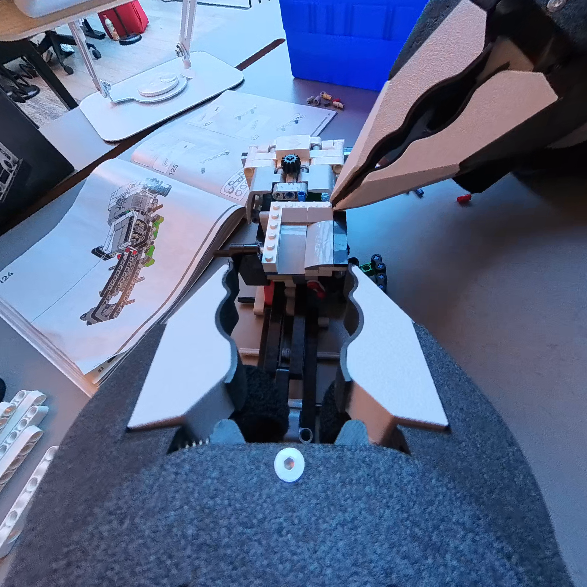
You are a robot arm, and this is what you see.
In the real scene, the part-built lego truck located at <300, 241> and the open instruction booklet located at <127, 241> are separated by 7.2 inches, point to point.
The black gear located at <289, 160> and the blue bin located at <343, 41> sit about 10.1 inches from each other.
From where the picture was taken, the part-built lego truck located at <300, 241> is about 5.7 inches away.
